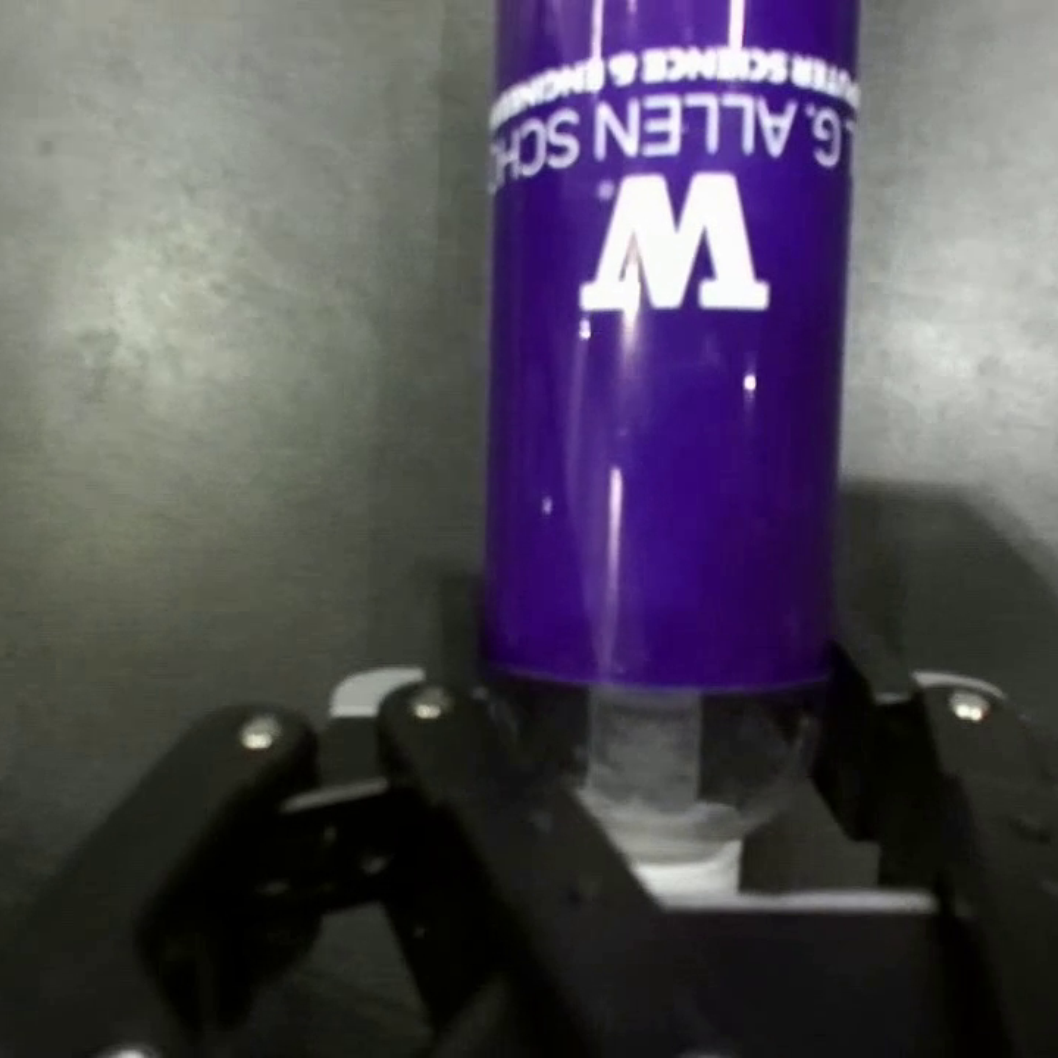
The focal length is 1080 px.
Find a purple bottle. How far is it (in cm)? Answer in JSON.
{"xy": [676, 100], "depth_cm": 12.1}
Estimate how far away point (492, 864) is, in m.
0.09
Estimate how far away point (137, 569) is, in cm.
18.6
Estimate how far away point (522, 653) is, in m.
0.13
